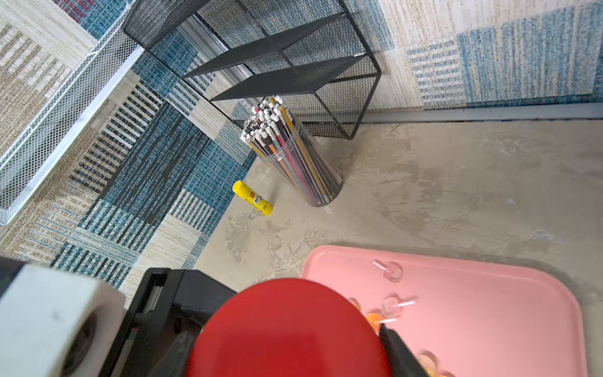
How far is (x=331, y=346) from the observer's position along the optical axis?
0.078 meters

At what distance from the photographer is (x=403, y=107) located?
513 mm

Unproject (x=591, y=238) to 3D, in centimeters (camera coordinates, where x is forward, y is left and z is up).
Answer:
(27.4, -28.1, -4.6)

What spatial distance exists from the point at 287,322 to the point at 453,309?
0.948 ft

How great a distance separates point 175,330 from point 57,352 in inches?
3.31

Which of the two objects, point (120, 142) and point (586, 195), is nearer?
point (586, 195)

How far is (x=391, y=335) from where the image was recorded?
0.090 meters

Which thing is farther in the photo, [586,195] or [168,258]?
[168,258]

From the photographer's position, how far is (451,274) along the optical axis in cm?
31.7

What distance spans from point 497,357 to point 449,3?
14.66 inches

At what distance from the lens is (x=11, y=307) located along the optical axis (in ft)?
0.189

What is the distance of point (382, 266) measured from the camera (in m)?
0.365

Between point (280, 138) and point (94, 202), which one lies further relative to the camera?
point (94, 202)

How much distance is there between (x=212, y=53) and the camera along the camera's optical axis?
0.631m

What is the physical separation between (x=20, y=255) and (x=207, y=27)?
0.568 meters

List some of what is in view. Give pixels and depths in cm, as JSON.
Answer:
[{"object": "pencil cup", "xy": [297, 158], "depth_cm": 41.6}]

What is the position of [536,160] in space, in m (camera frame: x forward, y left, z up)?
(0.335, -0.280, 0.030)

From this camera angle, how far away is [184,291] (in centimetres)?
13.8
